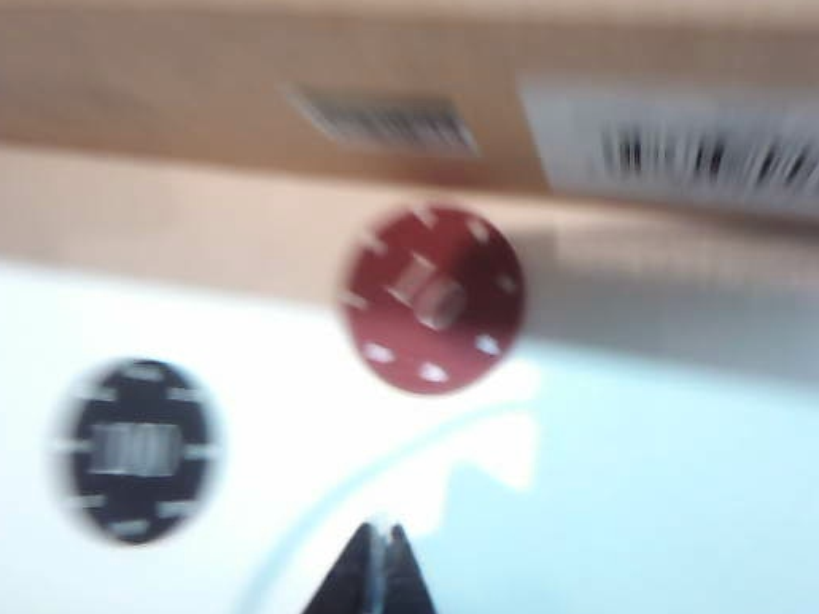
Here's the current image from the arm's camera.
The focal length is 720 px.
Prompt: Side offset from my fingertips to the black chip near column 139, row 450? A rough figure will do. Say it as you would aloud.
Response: left by six centimetres

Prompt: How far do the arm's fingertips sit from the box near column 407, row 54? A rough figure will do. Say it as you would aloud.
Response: six centimetres

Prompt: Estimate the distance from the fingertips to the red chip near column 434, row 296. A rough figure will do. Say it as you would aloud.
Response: six centimetres

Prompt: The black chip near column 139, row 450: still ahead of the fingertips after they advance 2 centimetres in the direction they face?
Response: yep

